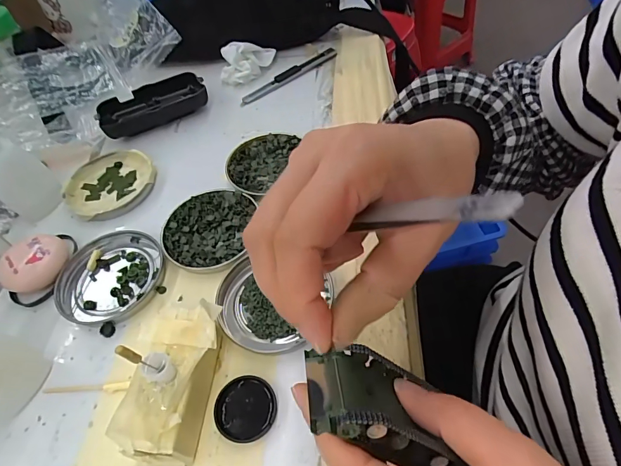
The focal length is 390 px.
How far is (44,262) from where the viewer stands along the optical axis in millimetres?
293

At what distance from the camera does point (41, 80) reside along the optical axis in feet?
1.410

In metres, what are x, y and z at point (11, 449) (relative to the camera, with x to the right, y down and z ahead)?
(-0.179, 0.130, 0.234)

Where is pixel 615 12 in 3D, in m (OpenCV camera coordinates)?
(0.178, -0.129, 0.228)

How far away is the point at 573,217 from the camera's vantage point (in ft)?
0.695

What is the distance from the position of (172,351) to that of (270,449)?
0.258 ft

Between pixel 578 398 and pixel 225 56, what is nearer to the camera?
pixel 578 398

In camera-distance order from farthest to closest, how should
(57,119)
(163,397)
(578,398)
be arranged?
(57,119) > (163,397) > (578,398)

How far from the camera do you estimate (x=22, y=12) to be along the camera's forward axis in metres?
0.524

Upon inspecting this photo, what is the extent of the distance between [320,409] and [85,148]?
37.1cm

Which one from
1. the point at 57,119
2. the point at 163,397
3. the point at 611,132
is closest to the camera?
the point at 163,397

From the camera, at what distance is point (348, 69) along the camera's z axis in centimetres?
43.3

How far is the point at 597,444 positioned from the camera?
6.81 inches

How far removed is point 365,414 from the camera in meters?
0.153

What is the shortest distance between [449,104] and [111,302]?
0.873 ft

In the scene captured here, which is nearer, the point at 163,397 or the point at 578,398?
the point at 578,398

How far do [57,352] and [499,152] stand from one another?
31.3 cm

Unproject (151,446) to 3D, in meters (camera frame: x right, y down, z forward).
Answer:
(-0.079, 0.106, 0.194)

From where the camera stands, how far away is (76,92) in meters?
0.429

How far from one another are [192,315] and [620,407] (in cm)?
21.7

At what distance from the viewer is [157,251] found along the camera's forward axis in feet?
1.026

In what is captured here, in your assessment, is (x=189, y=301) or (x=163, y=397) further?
(x=189, y=301)

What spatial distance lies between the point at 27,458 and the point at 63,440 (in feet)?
0.070
